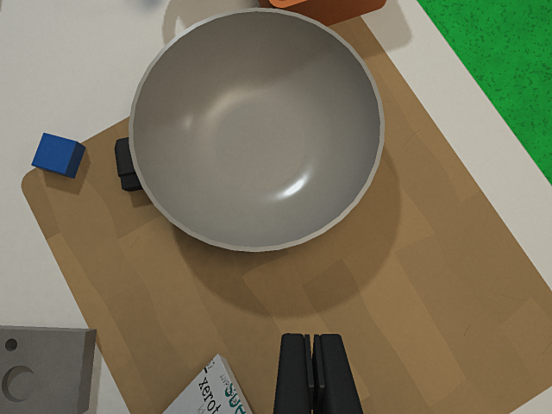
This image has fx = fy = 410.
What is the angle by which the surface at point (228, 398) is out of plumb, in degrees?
33°
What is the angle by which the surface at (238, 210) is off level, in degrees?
34°
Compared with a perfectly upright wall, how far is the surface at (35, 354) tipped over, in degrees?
90°
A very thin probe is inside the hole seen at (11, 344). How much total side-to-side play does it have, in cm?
0.9 cm
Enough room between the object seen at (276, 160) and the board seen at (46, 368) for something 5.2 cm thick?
yes
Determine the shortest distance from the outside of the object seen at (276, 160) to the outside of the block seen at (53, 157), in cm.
6.0 cm
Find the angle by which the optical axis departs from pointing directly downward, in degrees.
10°
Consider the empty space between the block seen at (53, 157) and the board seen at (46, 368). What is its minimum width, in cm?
11.2 cm
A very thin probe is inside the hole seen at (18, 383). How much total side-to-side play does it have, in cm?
2.4 cm
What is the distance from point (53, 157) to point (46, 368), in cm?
15.0 cm
